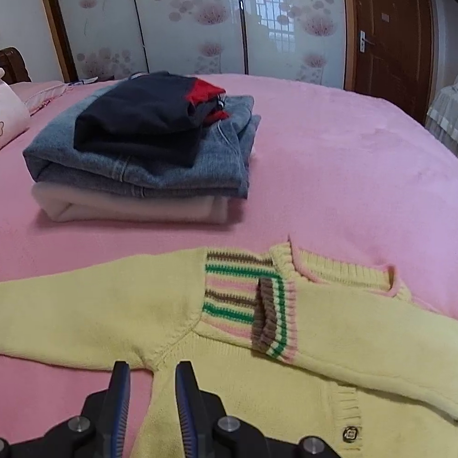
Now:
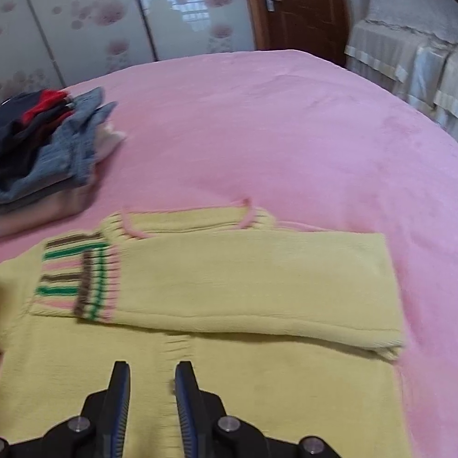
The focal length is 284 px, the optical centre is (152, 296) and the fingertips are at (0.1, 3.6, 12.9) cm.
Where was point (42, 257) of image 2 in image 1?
[204, 268]
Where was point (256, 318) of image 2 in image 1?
[400, 381]
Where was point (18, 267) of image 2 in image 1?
[172, 270]
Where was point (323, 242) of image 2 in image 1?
[441, 325]
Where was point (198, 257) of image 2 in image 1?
[361, 316]
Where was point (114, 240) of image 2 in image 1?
[286, 274]
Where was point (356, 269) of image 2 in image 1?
[457, 353]
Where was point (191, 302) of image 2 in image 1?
[358, 358]
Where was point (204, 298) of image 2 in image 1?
[370, 357]
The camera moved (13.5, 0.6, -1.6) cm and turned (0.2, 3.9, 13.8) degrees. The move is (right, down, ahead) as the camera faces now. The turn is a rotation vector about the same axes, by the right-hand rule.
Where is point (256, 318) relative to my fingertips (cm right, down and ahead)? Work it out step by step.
Same point in image 1: (400, 381)
Lens distortion: too large to triangulate
Estimated depth: about 18.5 cm
Right of the camera: about 7.1 cm
Down from the camera: about 1.5 cm
From the fingertips = (right, down, depth) - fingertips = (7.1, 1.5, 18.5) - (0.1, 3.6, 12.9) = (7.0, -2.1, 5.6) cm
Would closing now pinch that exact spot? no
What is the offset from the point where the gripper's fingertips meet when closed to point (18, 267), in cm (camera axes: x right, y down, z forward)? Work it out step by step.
Same point in image 1: (172, 270)
Lens distortion: too large to triangulate
Estimated depth: about 28.2 cm
Right of the camera: about -14.5 cm
Down from the camera: about -3.1 cm
From the fingertips = (right, down, depth) - fingertips = (-14.5, -3.1, 28.2) - (0.1, 3.6, 12.9) = (-14.6, -6.7, 15.3) cm
Would closing now pinch that exact spot? no
